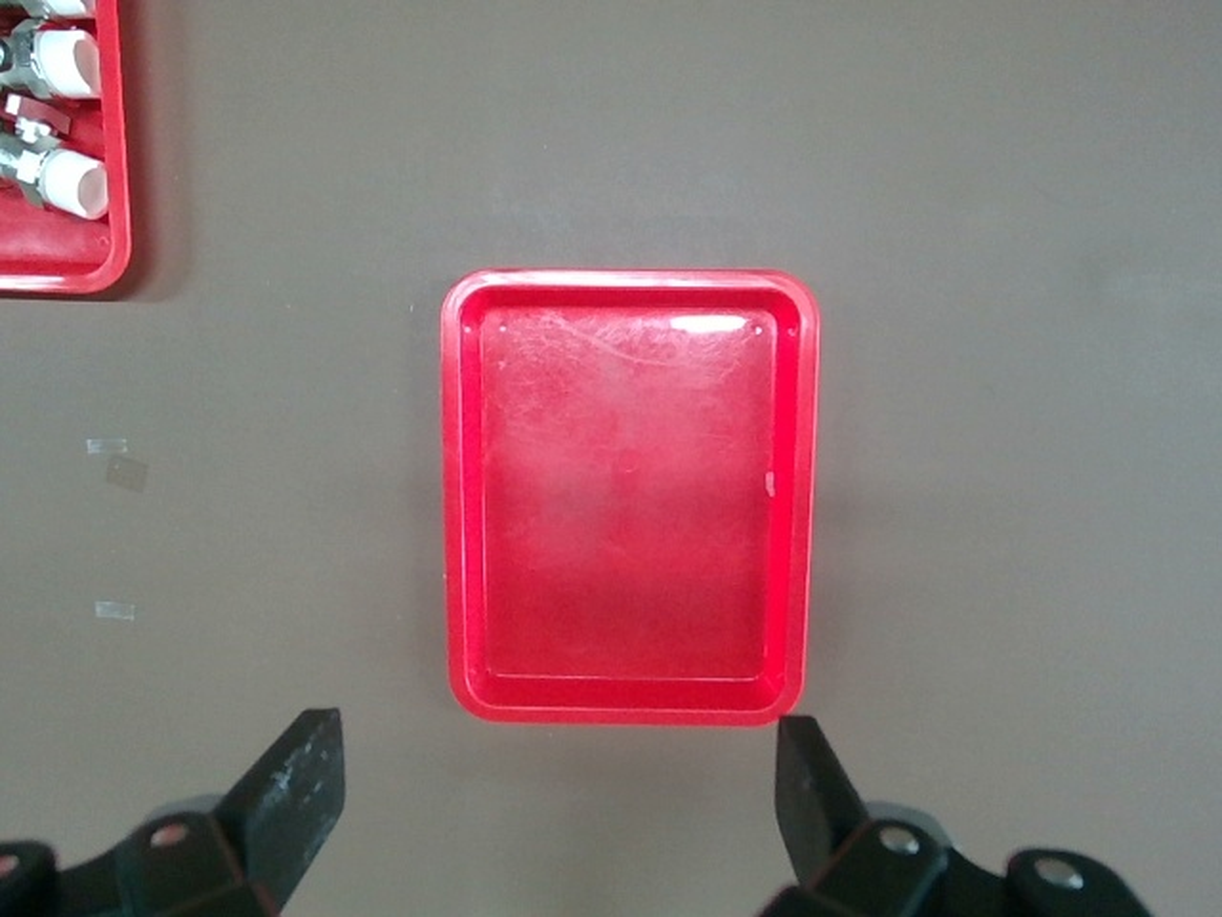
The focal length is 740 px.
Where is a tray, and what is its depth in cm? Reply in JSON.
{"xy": [461, 497], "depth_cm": 53.8}
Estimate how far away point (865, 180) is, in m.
0.53
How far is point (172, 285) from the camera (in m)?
0.55
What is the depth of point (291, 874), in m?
0.13
